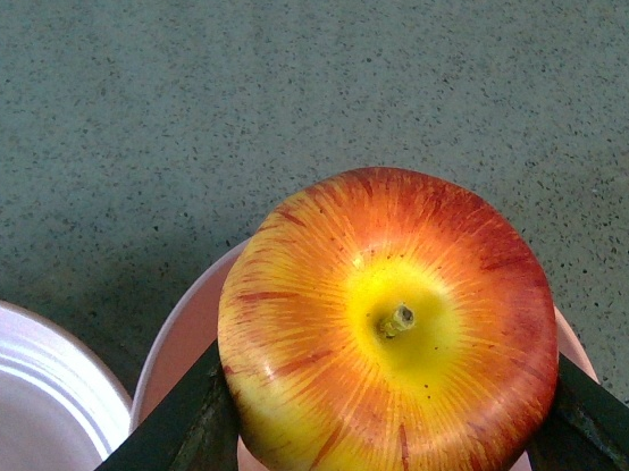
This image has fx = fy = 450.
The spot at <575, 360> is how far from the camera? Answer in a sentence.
The spot at <575, 360> has a depth from the camera of 13.3 centimetres.
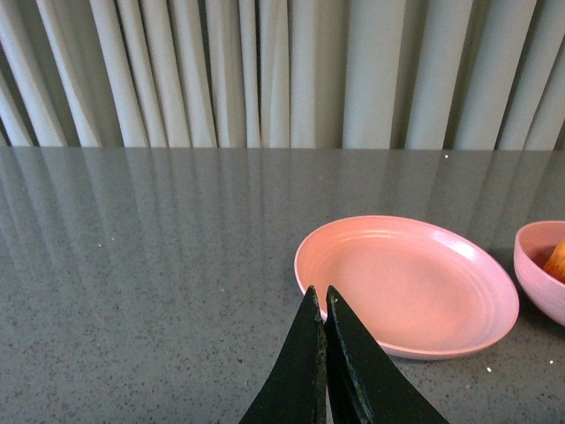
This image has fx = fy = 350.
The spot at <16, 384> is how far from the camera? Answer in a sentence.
The spot at <16, 384> has a depth from the camera of 25.2 centimetres.
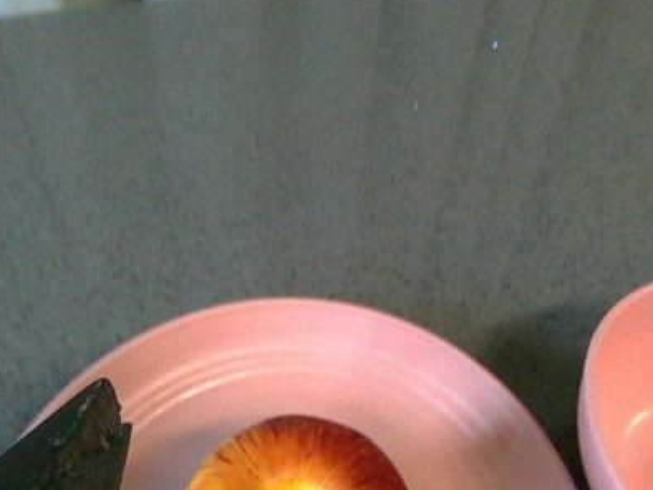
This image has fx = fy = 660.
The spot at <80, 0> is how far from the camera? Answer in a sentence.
The spot at <80, 0> has a depth from the camera of 50.6 centimetres.
